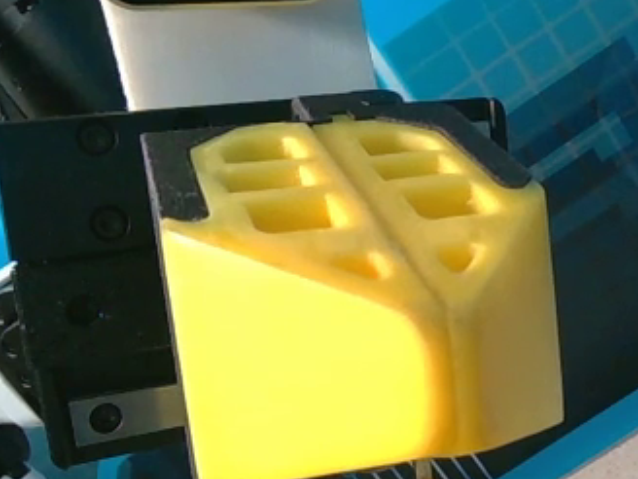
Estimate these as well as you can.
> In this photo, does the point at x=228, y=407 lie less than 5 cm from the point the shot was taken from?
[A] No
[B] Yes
A
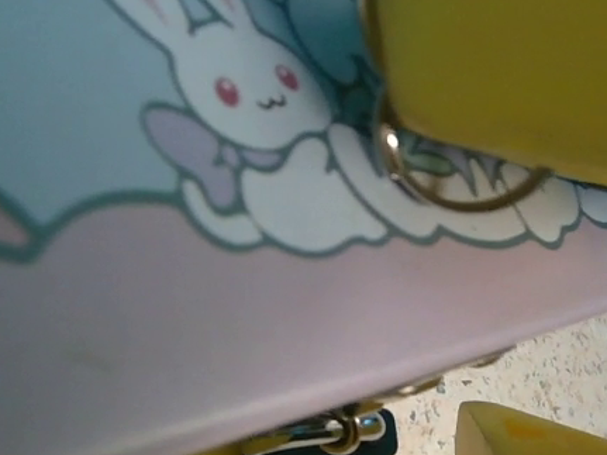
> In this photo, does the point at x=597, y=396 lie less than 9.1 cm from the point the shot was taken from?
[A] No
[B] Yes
A
